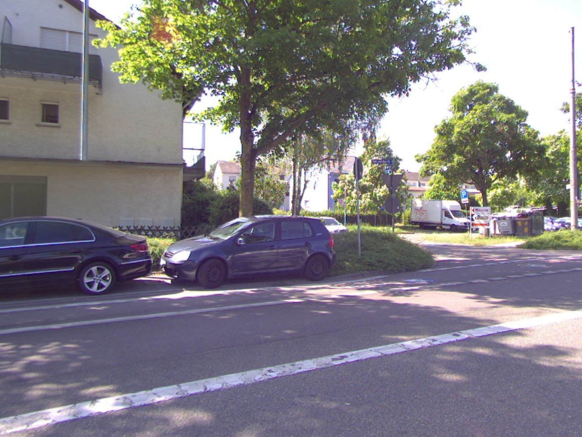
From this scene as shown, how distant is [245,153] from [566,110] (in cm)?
1817

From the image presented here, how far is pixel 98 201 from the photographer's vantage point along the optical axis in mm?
17522

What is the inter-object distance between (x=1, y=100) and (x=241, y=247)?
15160mm

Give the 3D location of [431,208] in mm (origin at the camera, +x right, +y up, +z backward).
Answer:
(14922, 1064, -45779)

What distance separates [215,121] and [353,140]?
8.89 meters

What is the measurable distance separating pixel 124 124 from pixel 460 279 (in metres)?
14.1

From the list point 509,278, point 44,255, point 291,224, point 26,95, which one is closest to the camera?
point 44,255

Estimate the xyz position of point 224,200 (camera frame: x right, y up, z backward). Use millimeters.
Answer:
(-2489, 666, -16569)

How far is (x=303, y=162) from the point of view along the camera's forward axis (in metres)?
20.8

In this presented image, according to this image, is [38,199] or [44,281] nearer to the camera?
[44,281]

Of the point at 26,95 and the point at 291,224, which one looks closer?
the point at 291,224

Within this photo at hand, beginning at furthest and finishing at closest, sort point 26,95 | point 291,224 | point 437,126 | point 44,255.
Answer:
point 437,126, point 26,95, point 291,224, point 44,255

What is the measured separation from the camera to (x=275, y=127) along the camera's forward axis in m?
13.0

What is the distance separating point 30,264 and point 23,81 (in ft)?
36.9

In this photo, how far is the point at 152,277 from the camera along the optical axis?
993cm

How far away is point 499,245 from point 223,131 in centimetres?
1355

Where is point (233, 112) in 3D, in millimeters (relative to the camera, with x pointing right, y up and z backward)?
(-2091, 3707, -15944)

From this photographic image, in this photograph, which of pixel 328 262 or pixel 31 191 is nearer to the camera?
pixel 328 262

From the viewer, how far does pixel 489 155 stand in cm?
3067

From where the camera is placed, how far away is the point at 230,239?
31.4 ft

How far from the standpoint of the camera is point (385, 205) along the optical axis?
52.3 feet

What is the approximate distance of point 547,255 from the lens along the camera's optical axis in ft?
48.2

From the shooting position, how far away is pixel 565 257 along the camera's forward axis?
14182 mm
